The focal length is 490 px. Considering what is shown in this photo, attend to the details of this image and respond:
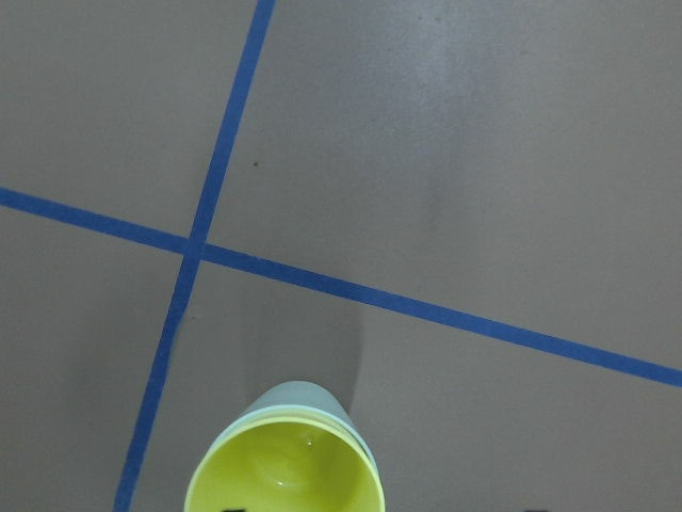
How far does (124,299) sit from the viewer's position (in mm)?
287

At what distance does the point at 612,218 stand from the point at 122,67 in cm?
30.8

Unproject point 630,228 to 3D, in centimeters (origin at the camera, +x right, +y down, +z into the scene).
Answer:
(17.8, -1.6, 30.2)

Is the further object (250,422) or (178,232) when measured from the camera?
(178,232)

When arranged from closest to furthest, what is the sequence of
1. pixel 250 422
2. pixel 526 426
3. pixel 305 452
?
pixel 250 422 → pixel 305 452 → pixel 526 426

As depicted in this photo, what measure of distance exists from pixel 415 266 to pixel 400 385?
72 mm

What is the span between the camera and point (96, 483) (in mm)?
285

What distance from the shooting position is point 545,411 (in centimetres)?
29.9

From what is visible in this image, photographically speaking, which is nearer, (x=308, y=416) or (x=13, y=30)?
(x=308, y=416)

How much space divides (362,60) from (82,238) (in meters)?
0.195

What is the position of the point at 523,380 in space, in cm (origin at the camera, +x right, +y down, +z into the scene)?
(11.1, 7.7, 29.8)

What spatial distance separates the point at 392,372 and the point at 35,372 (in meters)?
0.208

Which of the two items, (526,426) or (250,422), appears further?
(526,426)

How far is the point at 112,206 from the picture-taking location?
0.287m

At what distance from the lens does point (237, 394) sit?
0.290 m

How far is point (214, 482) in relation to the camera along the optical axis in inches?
8.87

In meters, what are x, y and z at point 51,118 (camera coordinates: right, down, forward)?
(-0.168, -0.079, 0.285)

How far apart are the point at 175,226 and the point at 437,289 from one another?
16.0 cm

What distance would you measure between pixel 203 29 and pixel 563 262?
0.844ft

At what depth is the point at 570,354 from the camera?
0.300 metres

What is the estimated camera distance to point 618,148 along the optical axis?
0.990ft

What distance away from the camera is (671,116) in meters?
0.303

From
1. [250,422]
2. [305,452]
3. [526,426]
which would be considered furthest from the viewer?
[526,426]
